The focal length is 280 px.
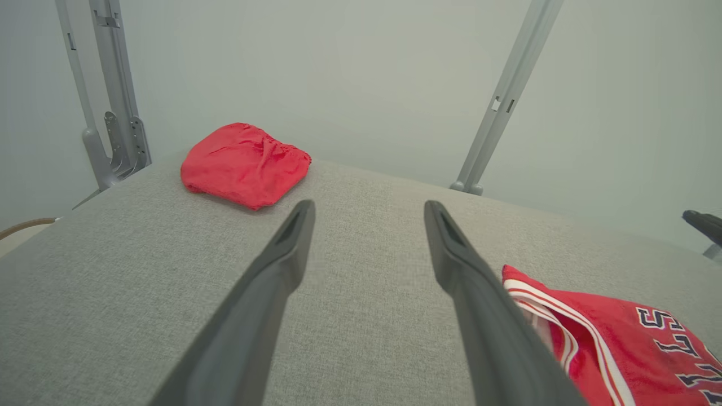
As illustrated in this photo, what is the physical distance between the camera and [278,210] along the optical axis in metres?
0.336

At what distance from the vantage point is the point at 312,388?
0.193 m

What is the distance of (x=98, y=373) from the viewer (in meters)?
0.170

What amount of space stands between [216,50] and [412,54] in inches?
17.99

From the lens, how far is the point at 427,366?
0.224 m

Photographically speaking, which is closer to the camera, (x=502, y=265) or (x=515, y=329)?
(x=515, y=329)

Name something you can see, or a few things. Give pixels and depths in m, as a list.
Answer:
- jersey (621,344): 0.234 m

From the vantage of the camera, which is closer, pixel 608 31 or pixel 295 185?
pixel 295 185

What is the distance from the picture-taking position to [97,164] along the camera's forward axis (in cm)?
62.7

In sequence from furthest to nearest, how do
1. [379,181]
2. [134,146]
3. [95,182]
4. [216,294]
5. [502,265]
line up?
[134,146], [95,182], [379,181], [502,265], [216,294]

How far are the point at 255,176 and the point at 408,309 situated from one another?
0.226m

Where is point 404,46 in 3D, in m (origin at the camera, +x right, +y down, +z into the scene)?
(0.100, -0.337, 0.622)

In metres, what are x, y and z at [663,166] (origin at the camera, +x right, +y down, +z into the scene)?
(0.863, -0.080, 0.738)

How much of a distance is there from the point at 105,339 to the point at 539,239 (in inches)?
19.48

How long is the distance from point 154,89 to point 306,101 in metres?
0.390

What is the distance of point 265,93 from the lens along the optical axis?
2.232ft

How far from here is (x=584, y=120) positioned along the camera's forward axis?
69.3 cm

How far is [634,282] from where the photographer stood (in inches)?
14.12
